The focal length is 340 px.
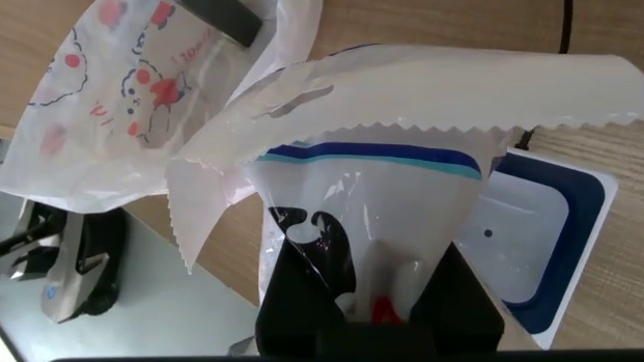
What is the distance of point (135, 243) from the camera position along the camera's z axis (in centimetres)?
160.0

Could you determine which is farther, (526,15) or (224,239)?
(224,239)

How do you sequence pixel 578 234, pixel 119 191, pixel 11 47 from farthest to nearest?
pixel 11 47 > pixel 119 191 > pixel 578 234

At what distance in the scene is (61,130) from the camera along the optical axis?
32.1 centimetres

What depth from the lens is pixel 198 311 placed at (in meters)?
1.38

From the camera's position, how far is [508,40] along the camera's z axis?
0.797 ft

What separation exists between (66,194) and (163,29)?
8.33 inches

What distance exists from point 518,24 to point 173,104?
358 millimetres

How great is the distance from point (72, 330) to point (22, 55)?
1.78 metres

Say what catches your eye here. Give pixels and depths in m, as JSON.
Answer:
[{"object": "scanner", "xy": [532, 242], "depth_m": 0.171}]

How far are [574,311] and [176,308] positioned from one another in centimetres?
151.8

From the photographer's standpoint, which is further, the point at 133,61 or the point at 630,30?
the point at 133,61

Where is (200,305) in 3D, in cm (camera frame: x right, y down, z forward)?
(-48.8, 50.2, 137.5)

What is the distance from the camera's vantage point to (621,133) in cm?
20.6

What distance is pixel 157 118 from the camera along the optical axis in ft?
1.37

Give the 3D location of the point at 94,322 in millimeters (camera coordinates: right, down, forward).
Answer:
(-1116, 694, 1674)

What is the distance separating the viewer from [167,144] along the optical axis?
1.321 ft

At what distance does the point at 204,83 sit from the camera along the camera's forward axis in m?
0.38
